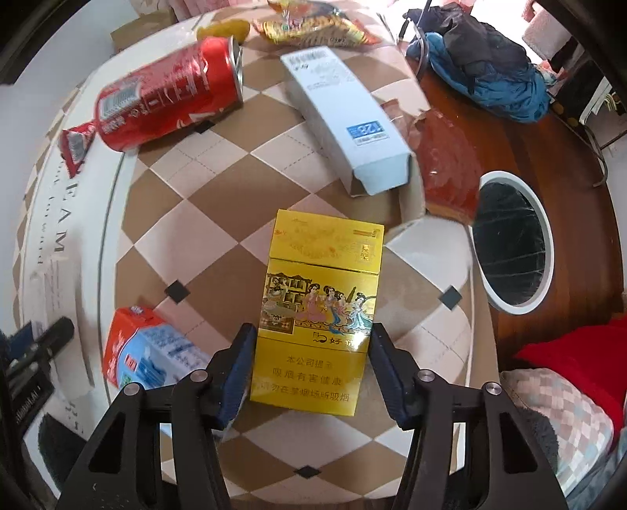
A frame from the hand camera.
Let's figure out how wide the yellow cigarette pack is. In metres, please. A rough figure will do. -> 0.05 m
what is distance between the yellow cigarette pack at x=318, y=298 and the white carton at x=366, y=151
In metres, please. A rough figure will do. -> 0.08 m
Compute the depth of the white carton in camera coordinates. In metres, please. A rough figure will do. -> 0.11 m
